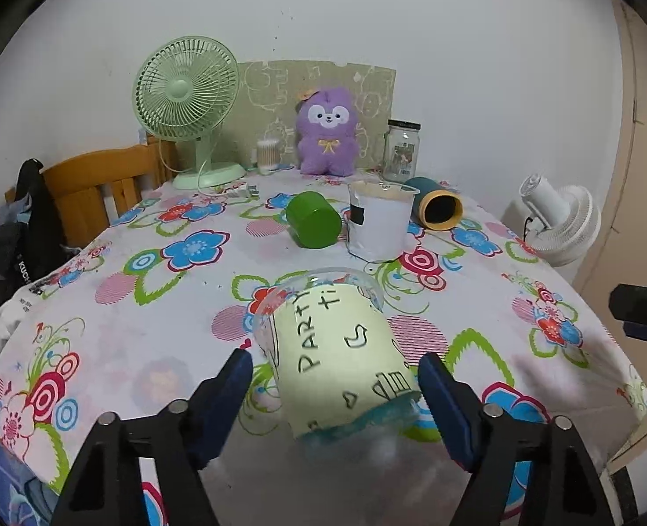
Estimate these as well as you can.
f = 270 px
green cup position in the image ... 313,220
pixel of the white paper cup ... 381,220
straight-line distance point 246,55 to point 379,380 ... 71.9cm
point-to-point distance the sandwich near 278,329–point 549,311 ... Not in the image
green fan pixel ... 186,106
